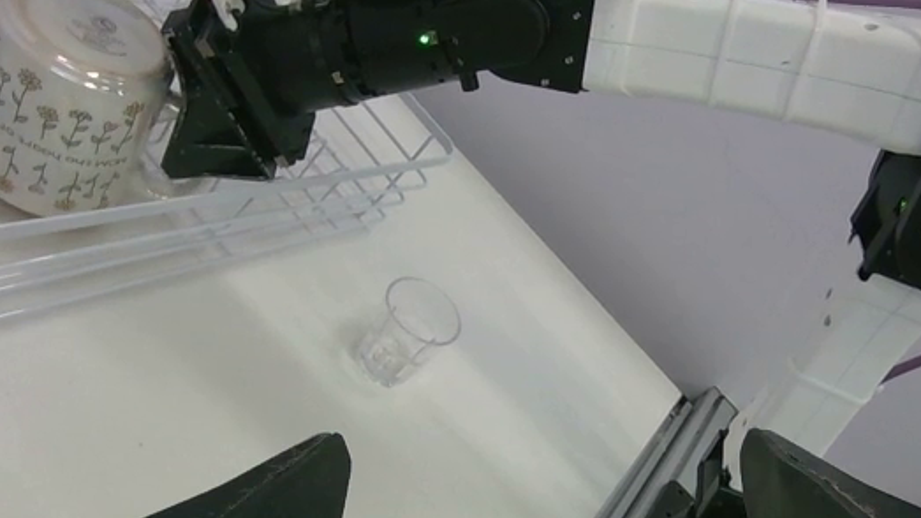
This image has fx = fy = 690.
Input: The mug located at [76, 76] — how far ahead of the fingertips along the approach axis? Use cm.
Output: Approximately 27.1 centimetres.
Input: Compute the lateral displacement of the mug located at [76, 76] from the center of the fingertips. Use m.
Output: Roughly 0.254 metres to the left for the mug located at [76, 76].
